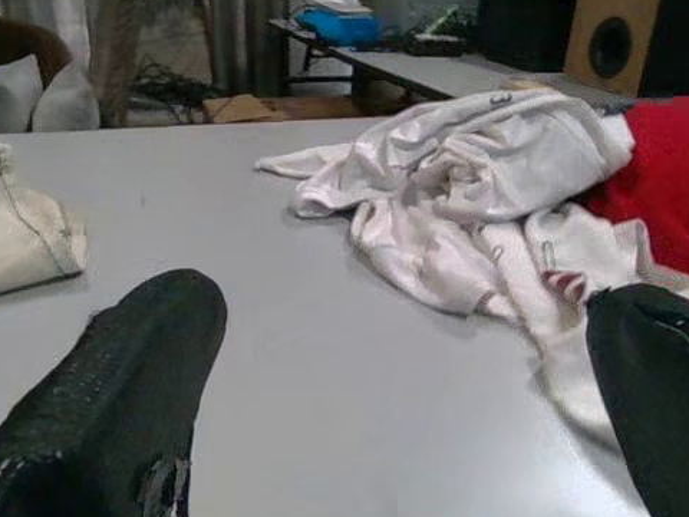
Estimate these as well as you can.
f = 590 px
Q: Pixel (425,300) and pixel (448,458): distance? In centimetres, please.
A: It comes to 12.8 centimetres.
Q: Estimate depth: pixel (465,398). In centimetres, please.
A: 30.6 centimetres, roughly.
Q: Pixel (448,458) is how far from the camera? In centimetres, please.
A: It's 27.0 centimetres away.
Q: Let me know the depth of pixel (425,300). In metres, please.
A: 0.380 metres.
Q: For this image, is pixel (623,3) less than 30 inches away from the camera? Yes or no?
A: No.
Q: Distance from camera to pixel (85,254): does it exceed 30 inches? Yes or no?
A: No.
